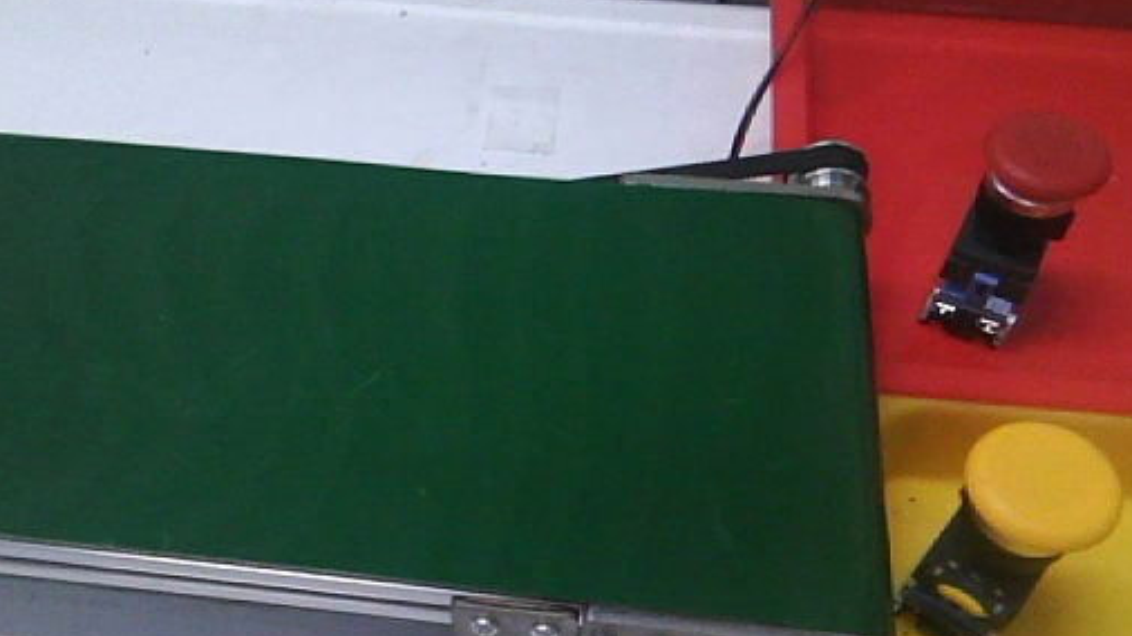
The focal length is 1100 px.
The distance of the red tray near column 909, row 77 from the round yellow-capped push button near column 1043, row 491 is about 10.5 in.
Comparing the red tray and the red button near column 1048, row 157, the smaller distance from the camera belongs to the red button.
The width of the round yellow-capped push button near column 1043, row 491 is 1.5 in.
